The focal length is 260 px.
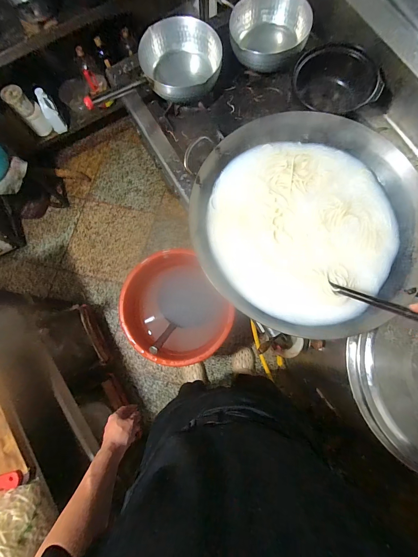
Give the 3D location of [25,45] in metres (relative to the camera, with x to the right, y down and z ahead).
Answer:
(-0.808, -1.025, 1.130)

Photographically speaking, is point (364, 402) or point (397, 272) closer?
point (397, 272)

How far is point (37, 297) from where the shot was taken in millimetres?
1486

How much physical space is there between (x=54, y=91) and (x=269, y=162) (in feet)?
4.428

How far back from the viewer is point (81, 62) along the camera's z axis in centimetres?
128.8

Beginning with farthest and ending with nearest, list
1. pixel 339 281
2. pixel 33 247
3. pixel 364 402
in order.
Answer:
pixel 33 247 → pixel 364 402 → pixel 339 281

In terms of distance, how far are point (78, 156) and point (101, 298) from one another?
3.007 ft

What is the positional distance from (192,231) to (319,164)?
1.223 feet

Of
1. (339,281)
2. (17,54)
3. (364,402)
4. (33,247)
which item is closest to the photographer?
(339,281)

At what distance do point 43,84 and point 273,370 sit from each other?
1861mm

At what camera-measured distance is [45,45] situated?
1.168 m

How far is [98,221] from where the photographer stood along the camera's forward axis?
5.063 ft

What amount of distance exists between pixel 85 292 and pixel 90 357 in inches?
15.87

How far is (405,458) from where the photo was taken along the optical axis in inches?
23.39

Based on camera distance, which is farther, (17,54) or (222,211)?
(17,54)

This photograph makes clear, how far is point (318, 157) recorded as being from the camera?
0.653m

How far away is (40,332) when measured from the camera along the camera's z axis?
107.2 centimetres

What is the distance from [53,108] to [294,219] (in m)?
1.476

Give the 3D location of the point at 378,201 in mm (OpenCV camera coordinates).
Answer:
(415, -188, 628)

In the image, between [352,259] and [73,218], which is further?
[73,218]

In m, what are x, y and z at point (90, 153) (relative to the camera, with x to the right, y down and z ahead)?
(-0.752, -0.789, 1.625)

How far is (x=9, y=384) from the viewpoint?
0.757 metres

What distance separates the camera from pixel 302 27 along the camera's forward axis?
0.789m
